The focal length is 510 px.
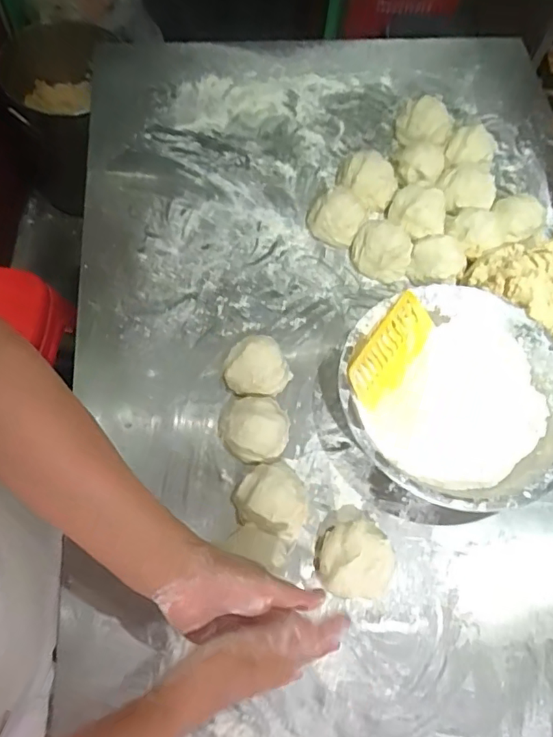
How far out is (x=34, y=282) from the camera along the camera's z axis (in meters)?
1.086

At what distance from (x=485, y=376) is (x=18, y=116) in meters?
1.540

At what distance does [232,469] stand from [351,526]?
0.159 m

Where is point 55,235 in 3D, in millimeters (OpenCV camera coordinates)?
(-820, -485, 1913)

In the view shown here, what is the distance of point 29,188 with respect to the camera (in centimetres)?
172.3

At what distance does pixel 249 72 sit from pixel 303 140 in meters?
0.216

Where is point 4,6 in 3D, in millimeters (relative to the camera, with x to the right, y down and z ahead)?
(-831, -1091, 1627)

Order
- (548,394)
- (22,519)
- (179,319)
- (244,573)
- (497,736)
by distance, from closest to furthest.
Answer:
(244,573) → (22,519) → (497,736) → (548,394) → (179,319)

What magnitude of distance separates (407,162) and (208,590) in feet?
2.395

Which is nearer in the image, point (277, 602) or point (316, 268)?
point (277, 602)

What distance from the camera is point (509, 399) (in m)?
0.701

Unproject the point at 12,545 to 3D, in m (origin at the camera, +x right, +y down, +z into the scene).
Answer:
(-0.218, 0.146, 0.403)

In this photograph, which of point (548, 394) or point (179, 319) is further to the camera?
point (179, 319)

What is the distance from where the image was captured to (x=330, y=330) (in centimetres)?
75.1

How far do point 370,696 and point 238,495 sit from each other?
0.842ft

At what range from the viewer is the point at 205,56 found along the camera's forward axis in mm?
1006

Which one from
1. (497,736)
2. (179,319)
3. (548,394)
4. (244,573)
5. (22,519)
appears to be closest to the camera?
(244,573)

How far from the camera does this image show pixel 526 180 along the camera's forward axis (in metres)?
0.911

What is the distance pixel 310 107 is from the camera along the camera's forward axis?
959mm

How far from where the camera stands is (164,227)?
0.804 m

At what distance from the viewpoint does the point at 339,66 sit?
1.058 m

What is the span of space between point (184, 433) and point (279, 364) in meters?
0.149

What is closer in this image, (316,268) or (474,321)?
(474,321)
